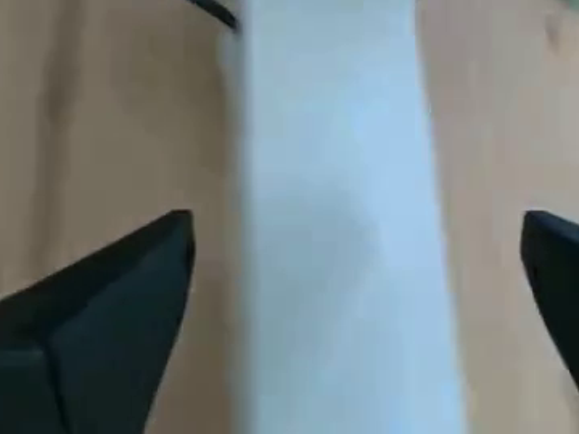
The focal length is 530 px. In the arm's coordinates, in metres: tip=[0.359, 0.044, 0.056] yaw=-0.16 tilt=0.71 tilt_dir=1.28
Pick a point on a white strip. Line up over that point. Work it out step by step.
White strip: at (349, 367)
Spot straight below the gripper: (357, 239)
Gap right in the image ≈ -0.001 m
Gap up in the image ≈ -0.026 m
Image right, in the arm's axes = (cos(yaw), sin(yaw)) = (cos(-0.16), sin(-0.16)) = (0.987, -0.159)
Image up, in the arm's axes = (-sin(yaw), cos(yaw)) = (0.159, 0.987)
Move = gap right · image right + gap up · image up = -0.001 · (0.987, -0.159) + (-0.026) · (0.159, 0.987) = (-0.005, -0.026) m
Goal = tip + move = (0.359, 0.044) + (-0.005, -0.026) = (0.354, 0.018) m
Distance to move = √((-0.005)² + (-0.026)²) = 0.026 m
Lined up to begin with (within 0.02 m)? 0.026 ≥ 0.02, so no
